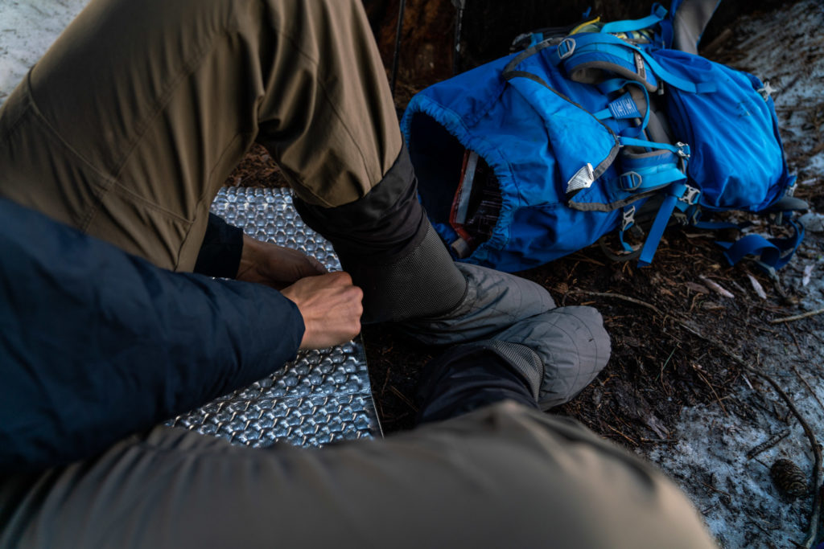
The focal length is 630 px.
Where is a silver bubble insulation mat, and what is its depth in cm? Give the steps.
Position in the image: (303, 382)
Edge pixels: (266, 190), (303, 444)
Apparent size = sqrt((303 - 266)**2 + (444 - 190)**2) = 257 px
Real size ~ 34.0 cm
Distance = focal length * real size / apparent size = 630 * 34.0 / 257 = 83.3 cm
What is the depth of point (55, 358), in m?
0.443
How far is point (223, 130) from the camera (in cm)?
60.2
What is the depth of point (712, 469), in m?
0.878
